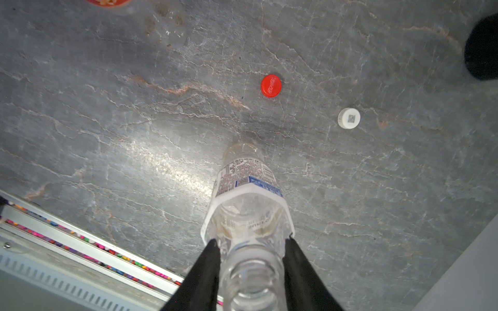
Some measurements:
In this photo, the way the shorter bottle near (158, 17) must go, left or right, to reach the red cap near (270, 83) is right.
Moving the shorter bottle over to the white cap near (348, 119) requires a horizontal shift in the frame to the right.
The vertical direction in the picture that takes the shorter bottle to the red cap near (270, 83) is down.
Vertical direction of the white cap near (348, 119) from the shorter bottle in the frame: down
